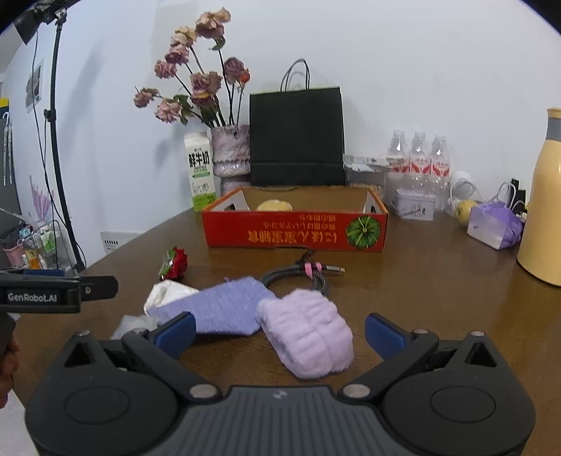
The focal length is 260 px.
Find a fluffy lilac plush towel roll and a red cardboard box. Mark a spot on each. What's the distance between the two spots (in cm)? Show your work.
Fluffy lilac plush towel roll: pixel (310, 337), depth ≈ 18.2 cm
Red cardboard box: pixel (343, 219), depth ≈ 41.7 cm
Gap in the image plane ≈ 14.2 cm
Depth gap = 41.7 - 18.2 = 23.5 cm
Straight-line distance = √(gap in the image plane² + depth gap²) = √(14.2² + 23.5²) = 27.5 cm
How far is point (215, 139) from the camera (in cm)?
67.9
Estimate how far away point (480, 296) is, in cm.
28.8
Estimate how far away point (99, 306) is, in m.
0.315
